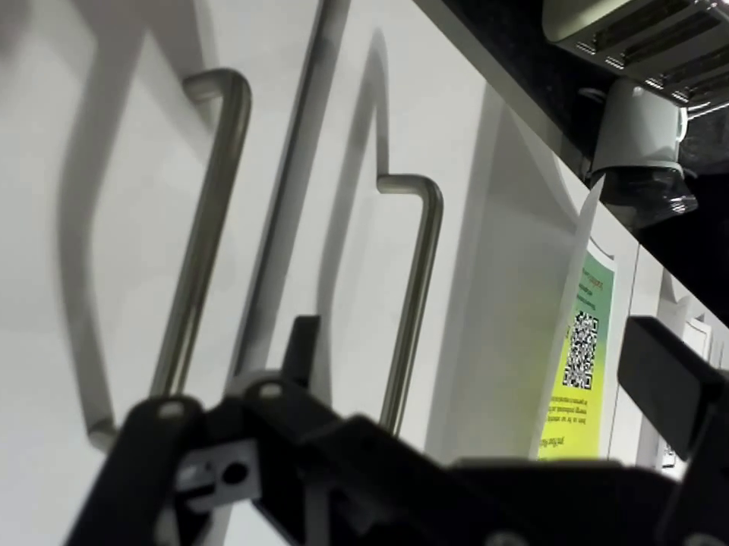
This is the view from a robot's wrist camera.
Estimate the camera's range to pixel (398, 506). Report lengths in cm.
about 7.8 cm
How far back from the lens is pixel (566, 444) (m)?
about 0.398 m
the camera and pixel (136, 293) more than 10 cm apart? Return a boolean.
true
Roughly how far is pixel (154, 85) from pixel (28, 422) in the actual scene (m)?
about 0.098 m
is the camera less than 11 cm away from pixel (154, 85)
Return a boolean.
false
